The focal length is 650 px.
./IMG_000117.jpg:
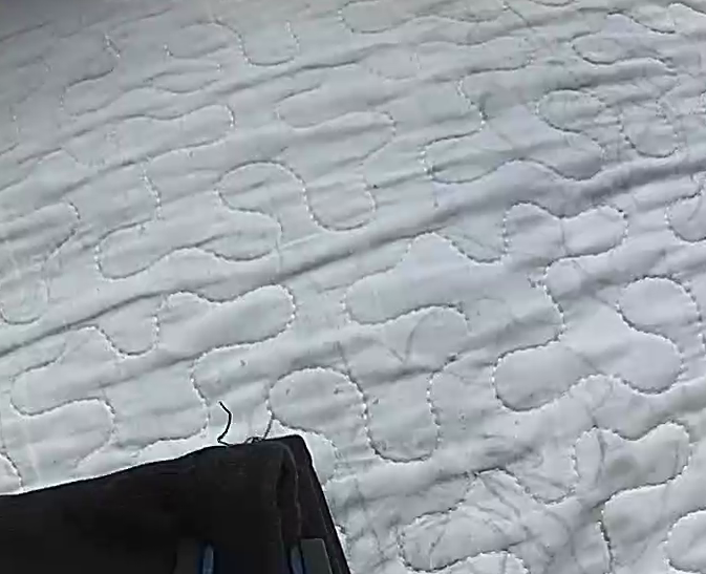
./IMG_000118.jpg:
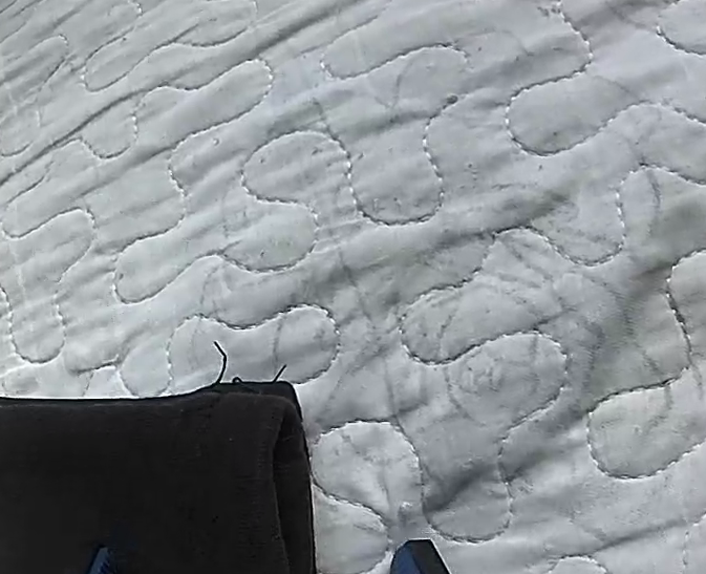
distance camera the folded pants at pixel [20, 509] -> 5.9 in
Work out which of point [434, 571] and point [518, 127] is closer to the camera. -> Point [434, 571]
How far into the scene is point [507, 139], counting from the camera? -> 5.5 in
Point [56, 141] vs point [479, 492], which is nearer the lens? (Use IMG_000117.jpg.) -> Point [479, 492]
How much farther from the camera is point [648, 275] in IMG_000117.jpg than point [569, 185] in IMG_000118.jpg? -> 2.2 in
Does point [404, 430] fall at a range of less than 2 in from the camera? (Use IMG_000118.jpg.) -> No
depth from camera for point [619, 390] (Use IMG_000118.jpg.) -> 4.9 in
